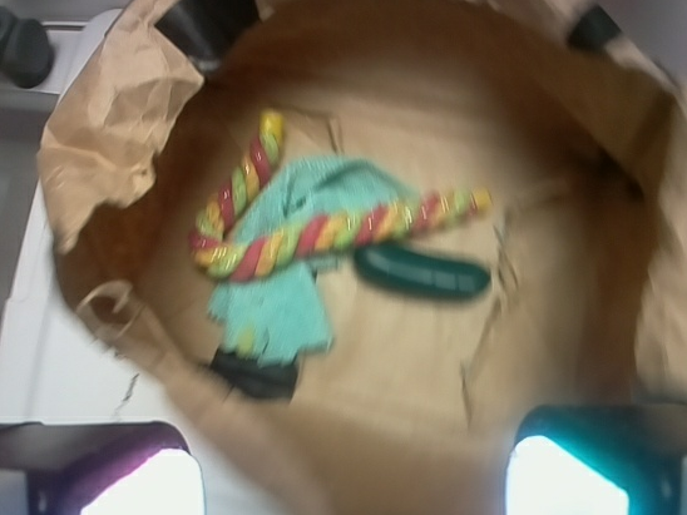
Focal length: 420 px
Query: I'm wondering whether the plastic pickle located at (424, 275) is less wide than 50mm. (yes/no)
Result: Yes.
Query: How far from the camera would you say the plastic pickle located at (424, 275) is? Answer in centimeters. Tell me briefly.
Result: The distance between the lens and the plastic pickle located at (424, 275) is 22.7cm.
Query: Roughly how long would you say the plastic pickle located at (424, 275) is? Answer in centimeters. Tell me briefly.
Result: At its longest, the plastic pickle located at (424, 275) measures roughly 7.7cm.
